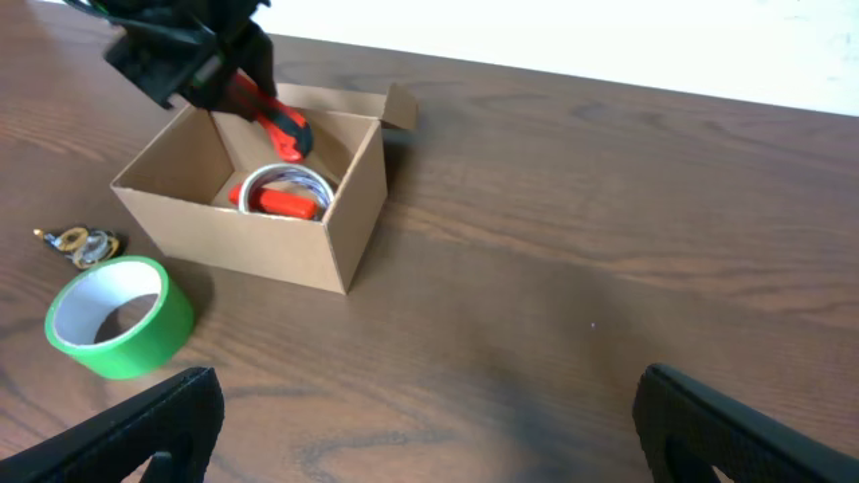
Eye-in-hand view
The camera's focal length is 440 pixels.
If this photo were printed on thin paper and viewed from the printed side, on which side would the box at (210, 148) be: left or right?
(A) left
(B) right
A
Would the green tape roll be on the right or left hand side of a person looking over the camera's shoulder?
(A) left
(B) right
A
